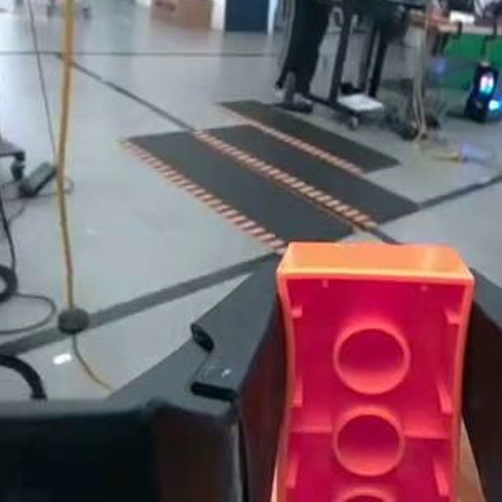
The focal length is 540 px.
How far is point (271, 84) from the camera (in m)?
4.53
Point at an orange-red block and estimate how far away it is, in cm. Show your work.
Position in the image: (376, 299)
Opposite edges: (289, 372), (461, 372)
Apparent span = 461 - 289 = 172 px
Actual span ≈ 2.8 cm
Distance from the camera = focal length * actual span / apparent span = 540 * 2.8 / 172 = 8.8 cm
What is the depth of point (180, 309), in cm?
175.4
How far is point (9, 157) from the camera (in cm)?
244.7
